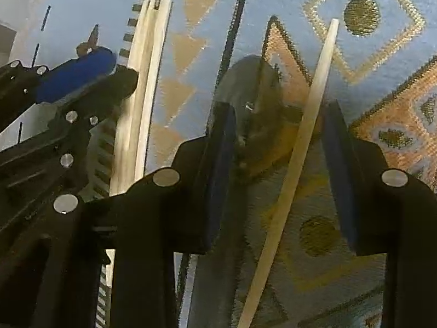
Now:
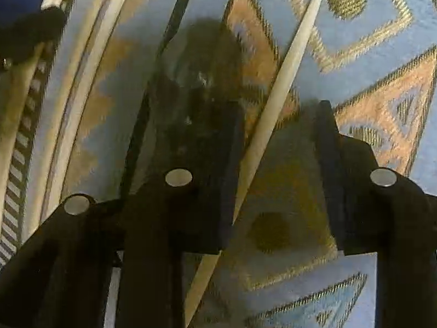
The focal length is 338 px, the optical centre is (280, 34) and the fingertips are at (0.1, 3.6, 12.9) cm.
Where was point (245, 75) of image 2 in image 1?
[284, 99]
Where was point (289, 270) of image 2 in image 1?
[339, 273]
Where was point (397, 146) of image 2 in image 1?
[427, 145]
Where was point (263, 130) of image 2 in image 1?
[301, 143]
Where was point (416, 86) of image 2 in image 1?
out of view
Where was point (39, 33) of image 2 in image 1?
[114, 92]
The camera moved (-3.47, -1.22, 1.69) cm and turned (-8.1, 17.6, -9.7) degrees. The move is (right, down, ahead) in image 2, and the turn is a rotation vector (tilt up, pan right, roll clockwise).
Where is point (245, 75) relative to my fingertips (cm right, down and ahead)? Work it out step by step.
Same point in image 1: (284, 99)
Lens distortion: small
Without the rotation = (284, 99) rotated by (8.1, -17.6, 9.7) degrees = (171, 43)
Shift in x = 171 - 245 = -74 px
Pixels from centre = 171 - 280 = -109 px
Depth = (focal length * move right - pixels from centre * move ahead) / shift = (338 * (-3.47) - (-109) * 1.69) / (-74) = (-1172.86 - (-184.21)) / (-74) = -988.65 / (-74) = 13.4 cm
Right of the camera = (x - centre x) * depth / focal length = (245 - 280) * 13.4 / 338 = -1.4 cm
Down from the camera = (y - centre y) * depth / focal length = (75 - 34) * 13.4 / 338 = 1.6 cm
Offset = (right, down, depth) - fingertips = (-1.4, 1.6, 13.4) - (0.1, 3.6, 12.9) = (-1.5, -2.0, 0.5) cm
Between the fingers? no
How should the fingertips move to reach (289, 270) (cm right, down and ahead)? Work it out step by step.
Same point in image 1: (339, 273)
Lens distortion: large, but it mostly cancels out here
Without the rotation = (339, 273) rotated by (8.1, -17.6, 9.7) degrees = (200, 207)
Shift in x = 200 - 289 = -89 px
Pixels from centre = 200 - 280 = -80 px
Depth = (focal length * move right - pixels from centre * move ahead) / shift = (338 * (-3.47) - (-80) * 1.69) / (-89) = (-1172.86 - (-135.2)) / (-89) = -1037.66 / (-89) = 11.7 cm
Right of the camera ~ 0.4 cm
Down from the camera ~ 10.0 cm
Offset = (right, down, depth) - fingertips = (0.4, 10.0, 11.7) - (0.1, 3.6, 12.9) = (0.3, 6.4, -1.2) cm
Between the fingers? no
